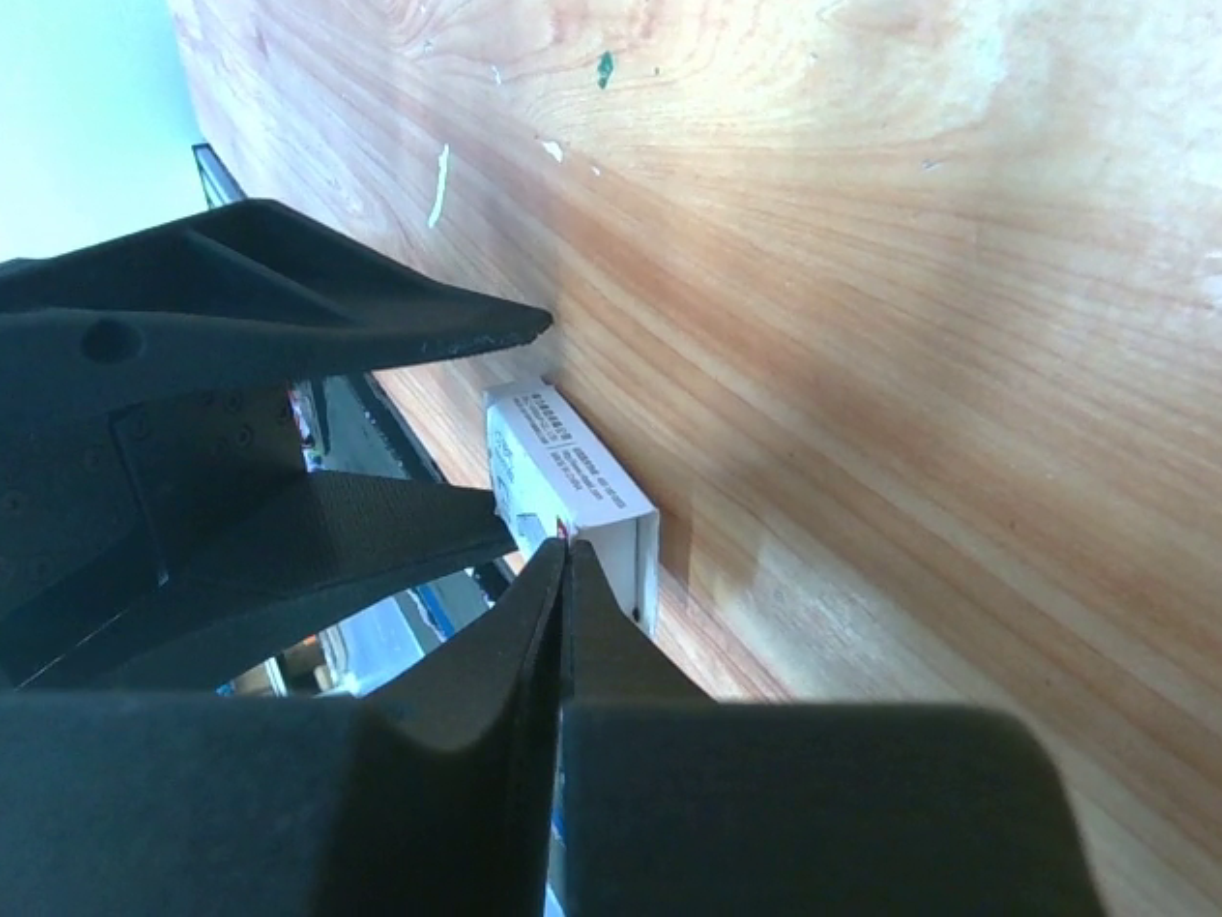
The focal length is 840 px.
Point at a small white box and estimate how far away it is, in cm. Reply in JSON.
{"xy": [565, 492], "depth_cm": 15.8}
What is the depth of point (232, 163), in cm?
55.8
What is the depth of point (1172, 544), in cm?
7.5
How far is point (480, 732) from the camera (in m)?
0.067
